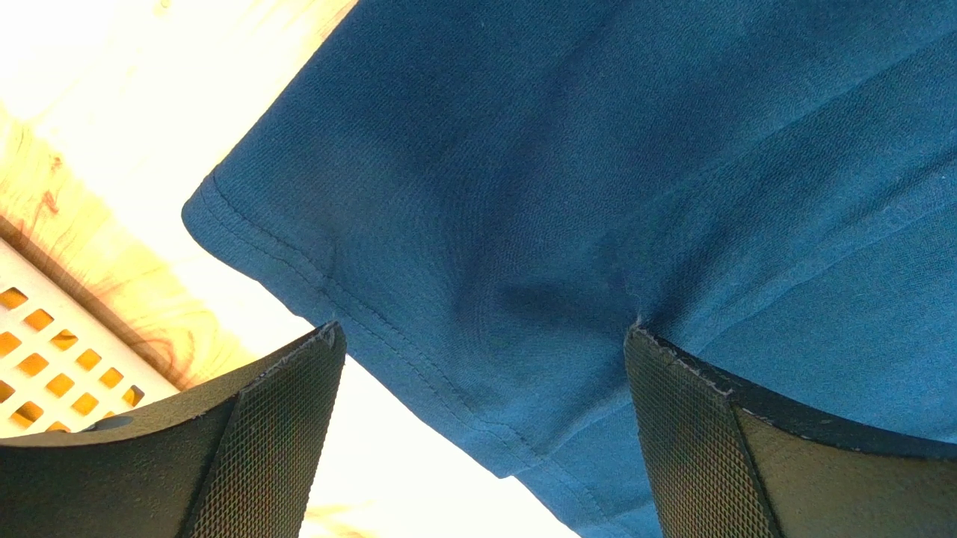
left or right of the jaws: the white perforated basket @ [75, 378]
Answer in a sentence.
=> Relative to the gripper, the white perforated basket @ [75, 378] is on the left.
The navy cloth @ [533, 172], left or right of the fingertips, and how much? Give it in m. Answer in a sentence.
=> The off-center distance of the navy cloth @ [533, 172] from the gripper centerline is 0.013 m right.
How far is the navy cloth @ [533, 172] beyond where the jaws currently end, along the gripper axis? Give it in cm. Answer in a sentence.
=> Depth-wise, along the approach, the navy cloth @ [533, 172] lies in front of the fingers by 2.0 cm.
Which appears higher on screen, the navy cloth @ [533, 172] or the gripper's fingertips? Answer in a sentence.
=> In the photo, the navy cloth @ [533, 172] appears higher than the gripper's fingertips.
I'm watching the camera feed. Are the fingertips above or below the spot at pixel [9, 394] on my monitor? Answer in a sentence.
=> In the picture, the fingertips are above the spot at pixel [9, 394].
